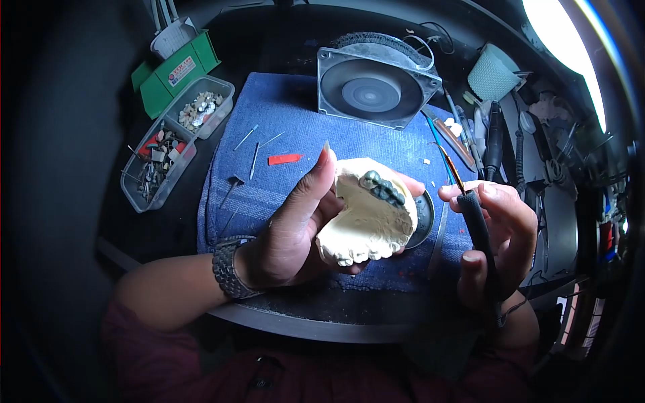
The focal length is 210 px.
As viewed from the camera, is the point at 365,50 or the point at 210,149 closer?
the point at 365,50

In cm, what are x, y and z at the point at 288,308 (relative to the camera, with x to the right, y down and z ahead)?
(-4.2, 12.8, 20.5)

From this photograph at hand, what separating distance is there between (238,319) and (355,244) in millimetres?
178

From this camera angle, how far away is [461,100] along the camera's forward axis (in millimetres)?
311

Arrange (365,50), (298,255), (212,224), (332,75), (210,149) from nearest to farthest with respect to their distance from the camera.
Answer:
(298,255) < (365,50) < (332,75) < (212,224) < (210,149)

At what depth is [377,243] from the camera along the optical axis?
5.38 inches

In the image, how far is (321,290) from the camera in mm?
212

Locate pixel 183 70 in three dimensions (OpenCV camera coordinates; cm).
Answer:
(-24.7, -21.4, 24.5)

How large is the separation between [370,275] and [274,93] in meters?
0.278

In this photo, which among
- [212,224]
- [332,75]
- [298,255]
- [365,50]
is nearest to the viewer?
[298,255]

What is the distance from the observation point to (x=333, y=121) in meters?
0.266

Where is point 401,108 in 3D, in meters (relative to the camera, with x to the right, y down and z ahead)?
(0.093, -0.105, 0.227)

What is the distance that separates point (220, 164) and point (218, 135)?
5.6 centimetres

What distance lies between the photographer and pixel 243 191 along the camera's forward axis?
0.766 feet

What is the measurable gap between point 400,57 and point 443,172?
16.8 centimetres

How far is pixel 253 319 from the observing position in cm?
19.7

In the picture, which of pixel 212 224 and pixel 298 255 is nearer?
pixel 298 255

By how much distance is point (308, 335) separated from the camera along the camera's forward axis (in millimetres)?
195

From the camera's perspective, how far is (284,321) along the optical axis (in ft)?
0.652

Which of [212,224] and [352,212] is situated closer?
[352,212]

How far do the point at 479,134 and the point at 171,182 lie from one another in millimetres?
485

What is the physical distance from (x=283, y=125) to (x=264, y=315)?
9.35 inches

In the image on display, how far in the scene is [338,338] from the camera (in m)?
0.195
